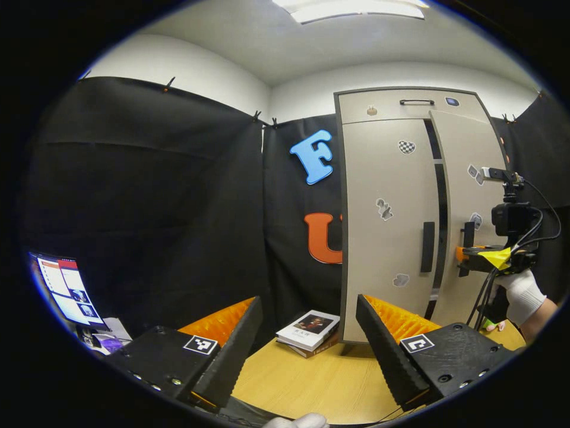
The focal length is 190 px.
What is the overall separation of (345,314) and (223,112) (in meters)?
1.215

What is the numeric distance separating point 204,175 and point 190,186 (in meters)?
0.102

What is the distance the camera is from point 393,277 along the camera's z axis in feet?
1.345

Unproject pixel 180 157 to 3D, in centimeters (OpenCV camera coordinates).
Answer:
(-48.9, -28.8, 74.9)

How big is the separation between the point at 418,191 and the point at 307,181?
2.232ft

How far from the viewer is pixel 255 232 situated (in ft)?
3.458

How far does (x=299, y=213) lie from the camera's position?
102.5cm

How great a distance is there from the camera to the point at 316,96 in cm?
137.8

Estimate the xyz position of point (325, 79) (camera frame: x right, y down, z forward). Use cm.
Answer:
(31.4, -144.2, 134.6)

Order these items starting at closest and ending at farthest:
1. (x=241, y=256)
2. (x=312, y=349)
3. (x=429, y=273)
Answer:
1. (x=429, y=273)
2. (x=312, y=349)
3. (x=241, y=256)

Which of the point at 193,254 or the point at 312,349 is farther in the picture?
the point at 193,254

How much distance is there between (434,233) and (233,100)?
5.602 ft

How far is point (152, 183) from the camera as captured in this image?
651 mm

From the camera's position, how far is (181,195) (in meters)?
0.762

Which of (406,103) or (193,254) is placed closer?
(406,103)

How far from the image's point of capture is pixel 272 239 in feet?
3.567

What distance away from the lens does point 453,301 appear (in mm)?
285

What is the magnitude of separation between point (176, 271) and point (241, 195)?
0.552 meters

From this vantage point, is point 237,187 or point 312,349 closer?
point 312,349

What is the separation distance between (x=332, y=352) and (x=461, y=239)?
2.073 ft

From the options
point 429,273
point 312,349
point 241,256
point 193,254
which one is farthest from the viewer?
point 241,256

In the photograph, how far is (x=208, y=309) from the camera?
77.6cm

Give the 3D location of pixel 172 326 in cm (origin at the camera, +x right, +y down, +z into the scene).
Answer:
(-54.4, 56.5, 61.2)
